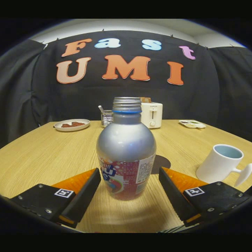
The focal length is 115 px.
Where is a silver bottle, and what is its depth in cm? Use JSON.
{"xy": [126, 151], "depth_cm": 10.2}
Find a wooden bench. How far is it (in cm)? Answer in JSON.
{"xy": [39, 158], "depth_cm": 25.5}
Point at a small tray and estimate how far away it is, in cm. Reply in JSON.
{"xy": [192, 124], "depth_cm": 58.8}
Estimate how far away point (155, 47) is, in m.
0.603
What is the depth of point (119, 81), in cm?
70.2
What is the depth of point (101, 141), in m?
0.113
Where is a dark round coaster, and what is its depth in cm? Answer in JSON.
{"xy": [161, 163], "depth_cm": 25.0}
